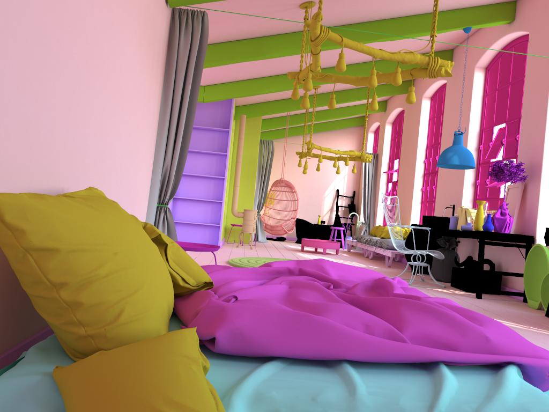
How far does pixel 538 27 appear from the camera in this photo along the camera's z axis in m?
6.17

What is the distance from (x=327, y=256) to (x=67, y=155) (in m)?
7.91

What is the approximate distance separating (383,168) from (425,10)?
6457 millimetres

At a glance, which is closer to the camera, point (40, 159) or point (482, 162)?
point (40, 159)

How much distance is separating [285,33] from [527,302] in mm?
4577

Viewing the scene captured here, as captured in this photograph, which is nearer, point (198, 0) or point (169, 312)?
point (169, 312)

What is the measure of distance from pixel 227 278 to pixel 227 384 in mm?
1142

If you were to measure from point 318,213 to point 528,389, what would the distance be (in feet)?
43.2

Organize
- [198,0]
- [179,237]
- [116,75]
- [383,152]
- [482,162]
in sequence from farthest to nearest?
[383,152] > [179,237] > [482,162] > [198,0] > [116,75]

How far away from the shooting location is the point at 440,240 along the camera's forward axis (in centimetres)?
728

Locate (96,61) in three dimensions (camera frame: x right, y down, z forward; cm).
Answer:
(-101, -85, 270)

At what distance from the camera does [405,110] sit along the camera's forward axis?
11.2 metres

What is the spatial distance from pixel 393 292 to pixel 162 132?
3137mm

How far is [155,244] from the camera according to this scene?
2.12 m

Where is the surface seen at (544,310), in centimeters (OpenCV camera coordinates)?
(288, 106, 507)

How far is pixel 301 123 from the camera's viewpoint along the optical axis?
12.7 meters

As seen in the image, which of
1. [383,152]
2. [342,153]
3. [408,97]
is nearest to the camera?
[408,97]

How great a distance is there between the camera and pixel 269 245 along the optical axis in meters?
11.6

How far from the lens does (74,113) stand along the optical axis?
245 centimetres

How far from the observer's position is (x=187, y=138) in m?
4.79

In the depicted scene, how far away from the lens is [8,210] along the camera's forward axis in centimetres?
145

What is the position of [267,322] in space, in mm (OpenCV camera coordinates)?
(-27, 413, 1765)

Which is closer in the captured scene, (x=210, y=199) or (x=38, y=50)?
(x=38, y=50)
